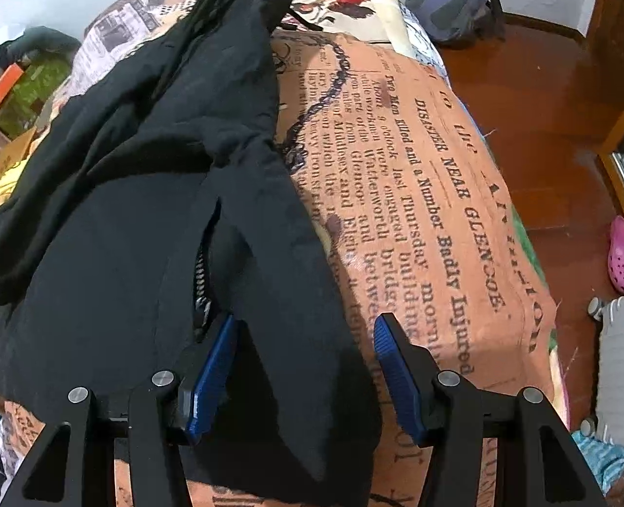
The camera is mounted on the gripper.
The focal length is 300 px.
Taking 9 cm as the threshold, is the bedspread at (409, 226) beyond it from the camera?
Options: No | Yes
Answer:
Yes
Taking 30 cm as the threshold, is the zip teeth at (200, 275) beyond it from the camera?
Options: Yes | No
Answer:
No
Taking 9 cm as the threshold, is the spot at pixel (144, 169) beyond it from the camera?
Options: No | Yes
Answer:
Yes
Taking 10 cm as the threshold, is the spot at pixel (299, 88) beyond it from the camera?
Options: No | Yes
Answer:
Yes
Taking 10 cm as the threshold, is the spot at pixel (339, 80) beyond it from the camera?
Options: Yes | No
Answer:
Yes
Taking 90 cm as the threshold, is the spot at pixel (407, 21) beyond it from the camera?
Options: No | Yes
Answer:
No
